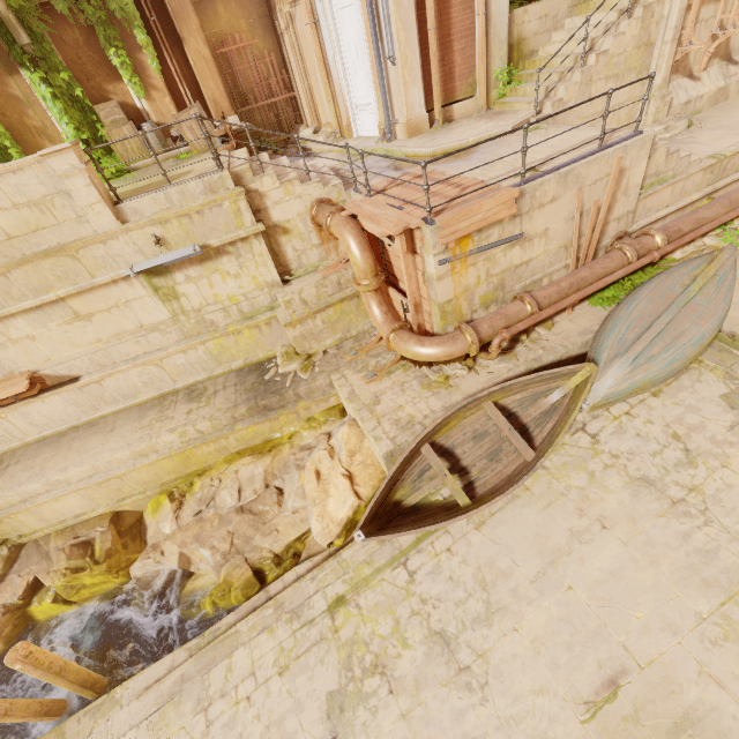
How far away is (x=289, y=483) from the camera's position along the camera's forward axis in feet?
29.7

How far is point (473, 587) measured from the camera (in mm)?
6367

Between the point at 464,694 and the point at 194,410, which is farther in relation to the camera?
the point at 194,410

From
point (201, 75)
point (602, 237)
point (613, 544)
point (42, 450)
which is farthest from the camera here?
point (201, 75)

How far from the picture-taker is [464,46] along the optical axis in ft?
34.2

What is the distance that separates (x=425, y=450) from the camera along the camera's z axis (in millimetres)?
7492

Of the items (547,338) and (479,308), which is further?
(547,338)

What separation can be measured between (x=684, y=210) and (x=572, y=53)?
5.28 m

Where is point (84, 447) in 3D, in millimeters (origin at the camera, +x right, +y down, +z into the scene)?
(-7168, 1963, 9305)

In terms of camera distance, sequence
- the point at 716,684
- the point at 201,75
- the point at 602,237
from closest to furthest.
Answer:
1. the point at 716,684
2. the point at 602,237
3. the point at 201,75

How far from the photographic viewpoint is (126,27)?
9742 mm

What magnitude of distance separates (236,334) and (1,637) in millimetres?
8944

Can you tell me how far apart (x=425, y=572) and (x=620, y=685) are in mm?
3017

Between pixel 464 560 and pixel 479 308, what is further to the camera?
pixel 479 308

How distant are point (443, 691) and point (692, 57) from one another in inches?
679

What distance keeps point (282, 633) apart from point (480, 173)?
10.1 metres

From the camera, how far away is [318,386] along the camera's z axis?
9.38 m

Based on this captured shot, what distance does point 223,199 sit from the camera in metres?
8.00

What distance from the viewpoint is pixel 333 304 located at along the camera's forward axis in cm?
955

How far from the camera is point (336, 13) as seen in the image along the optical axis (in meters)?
10.6

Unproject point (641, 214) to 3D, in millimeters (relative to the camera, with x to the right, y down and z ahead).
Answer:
(6514, -3720, 8852)

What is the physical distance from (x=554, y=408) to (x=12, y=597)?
13.0 m

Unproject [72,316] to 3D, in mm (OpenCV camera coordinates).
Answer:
(-6934, -1225, 8617)
